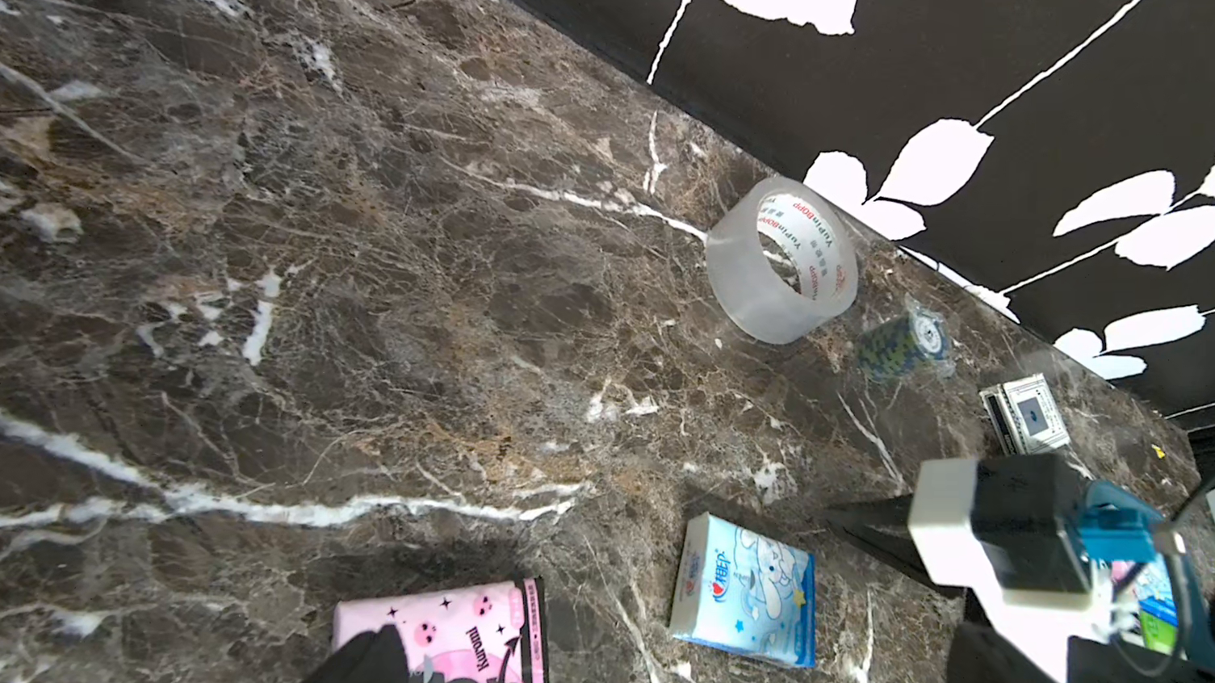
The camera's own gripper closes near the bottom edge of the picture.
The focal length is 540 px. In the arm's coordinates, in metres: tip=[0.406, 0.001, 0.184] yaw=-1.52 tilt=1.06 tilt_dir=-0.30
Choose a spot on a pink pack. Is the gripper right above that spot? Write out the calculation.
Pink pack: pixel (471, 633)
Going straight down, the gripper lands at: (491, 657)
Error right in the picture ≈ -0.008 m
Error up in the picture ≈ 0.007 m
Picture right, in the arm's axes = (cos(yaw), sin(yaw)) = (cos(-1.52), sin(-1.52)) = (0.051, -0.999)
Picture up, in the arm's axes = (-sin(yaw), cos(yaw)) = (0.999, 0.051)
Move = error right · picture right + error up · picture up = -0.008 · (0.051, -0.999) + 0.007 · (0.999, 0.051) = (0.007, 0.008) m
Goal = tip + move = (0.406, 0.001) + (0.007, 0.008) = (0.413, 0.009) m
Length of the move = √(0.007² + 0.008²) = 0.011 m
Lined up (within 0.02 m)? 0.011 < 0.02, so yes
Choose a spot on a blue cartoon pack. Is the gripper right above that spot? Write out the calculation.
Blue cartoon pack: pixel (746, 579)
Going straight down, the gripper lands at: (491, 657)
Error right in the picture ≈ 0.119 m
Error up in the picture ≈ 0.032 m
Picture right, in the arm's axes = (cos(yaw), sin(yaw)) = (cos(-1.52), sin(-1.52)) = (0.051, -0.999)
Picture up, in the arm's axes = (-sin(yaw), cos(yaw)) = (0.999, 0.051)
Move = error right · picture right + error up · picture up = 0.119 · (0.051, -0.999) + 0.032 · (0.999, 0.051) = (0.038, -0.117) m
Goal = tip + move = (0.406, 0.001) + (0.038, -0.117) = (0.444, -0.116) m
Length of the move = √(0.038² + (-0.117)²) = 0.123 m
Lined up (within 0.02 m)? 0.123 ≥ 0.02, so no
